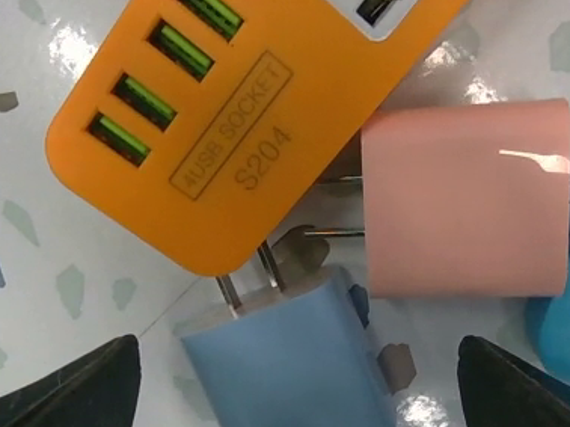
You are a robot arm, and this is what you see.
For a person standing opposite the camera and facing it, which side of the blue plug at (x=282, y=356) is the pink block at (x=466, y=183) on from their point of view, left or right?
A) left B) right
A
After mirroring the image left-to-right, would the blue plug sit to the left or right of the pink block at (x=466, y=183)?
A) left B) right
B
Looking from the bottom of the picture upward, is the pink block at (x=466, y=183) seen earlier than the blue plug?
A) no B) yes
A
